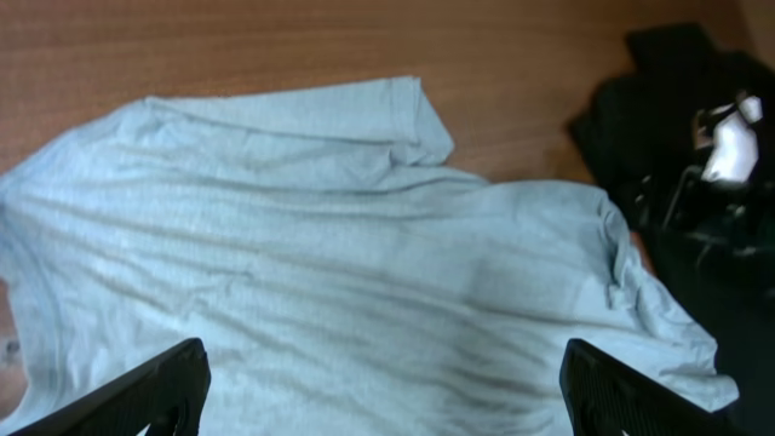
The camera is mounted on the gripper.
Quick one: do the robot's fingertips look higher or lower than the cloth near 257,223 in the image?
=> Lower.
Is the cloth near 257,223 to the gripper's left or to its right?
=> Left.
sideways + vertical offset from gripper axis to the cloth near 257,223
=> Left by 10.3 cm / down by 6.7 cm.
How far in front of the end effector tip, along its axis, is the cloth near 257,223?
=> 20.5 cm.
